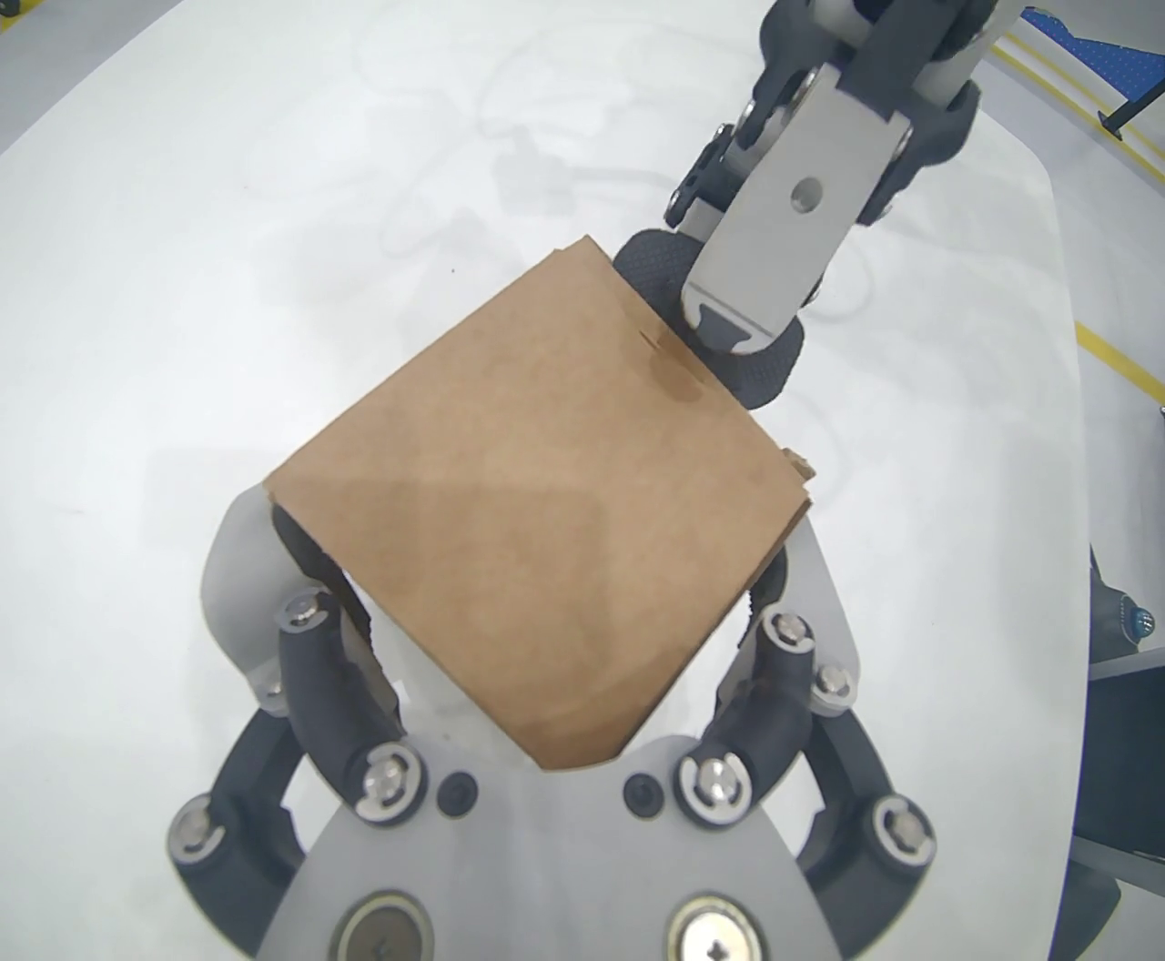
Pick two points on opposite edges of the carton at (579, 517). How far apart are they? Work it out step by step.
Actual size ≈ 8.7 cm
Opposite edges: (417, 355), (704, 642)
Size in pixels = √((704 - 417)² + (642 - 355)²) = 406 px
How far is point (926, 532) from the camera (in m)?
0.204
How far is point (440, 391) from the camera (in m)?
0.089
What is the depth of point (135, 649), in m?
0.128
